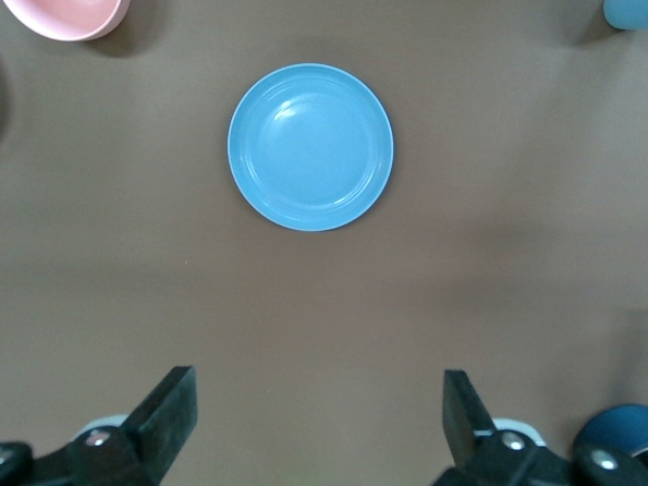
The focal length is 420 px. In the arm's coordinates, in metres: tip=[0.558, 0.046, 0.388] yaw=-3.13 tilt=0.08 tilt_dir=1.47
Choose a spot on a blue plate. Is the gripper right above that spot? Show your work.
Blue plate: at (310, 146)
Going straight down, the gripper lands at: (342, 214)
Offset right in the picture ~ -0.039 m
Offset up in the picture ~ 0.084 m
Picture right, in the arm's axes = (cos(yaw), sin(yaw)) = (cos(-3.13), sin(-3.13)) = (-1.000, -0.012)
Picture up, in the arm's axes = (-sin(yaw), cos(yaw)) = (0.012, -1.000)
Move = offset right * picture right + offset up * picture up = -0.039 * (-1.000, -0.012) + 0.084 * (0.012, -1.000) = (0.040, -0.084) m
New position = tip + move = (0.558, 0.046) + (0.040, -0.084) = (0.598, -0.038) m
Length of the move = sqrt(0.040**2 + (-0.084)**2) = 0.093 m
Lined up (within 0.02 m)? 0.093 >= 0.02, so no
